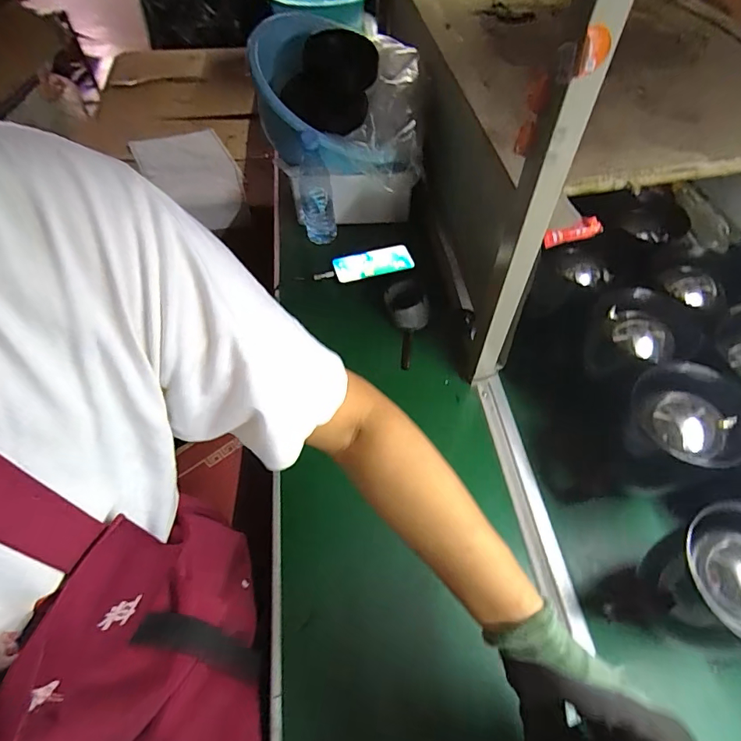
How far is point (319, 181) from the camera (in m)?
0.858
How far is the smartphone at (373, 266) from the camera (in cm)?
91.1
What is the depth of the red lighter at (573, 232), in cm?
50.7
